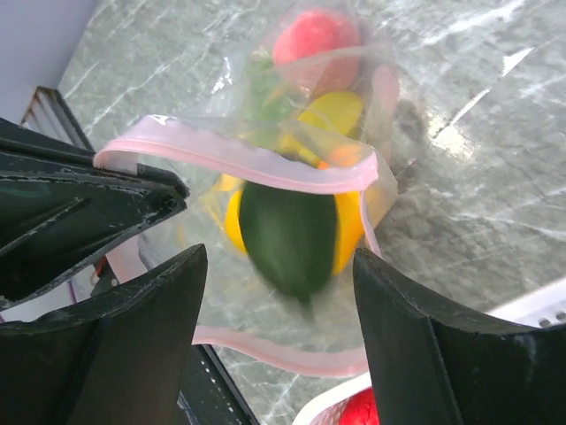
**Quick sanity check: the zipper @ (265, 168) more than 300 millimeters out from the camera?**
nope

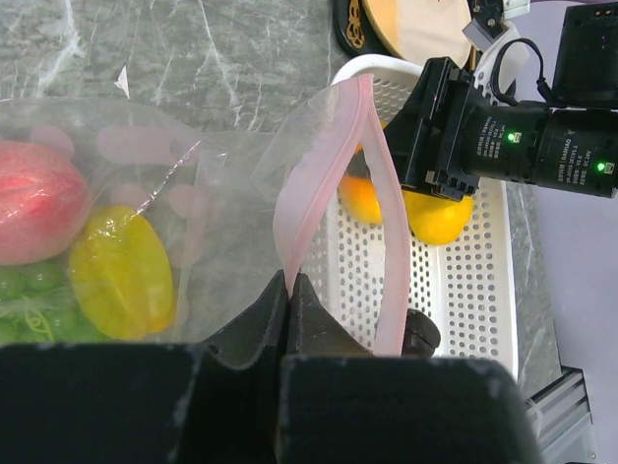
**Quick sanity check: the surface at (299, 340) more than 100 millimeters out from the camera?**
nope

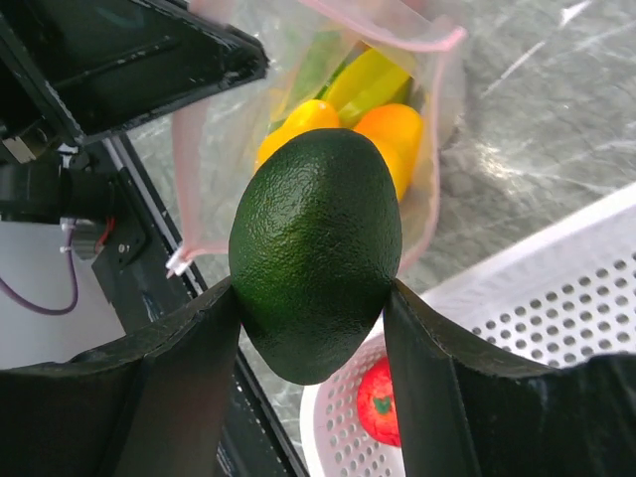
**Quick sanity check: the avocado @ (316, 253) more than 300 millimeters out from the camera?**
nope

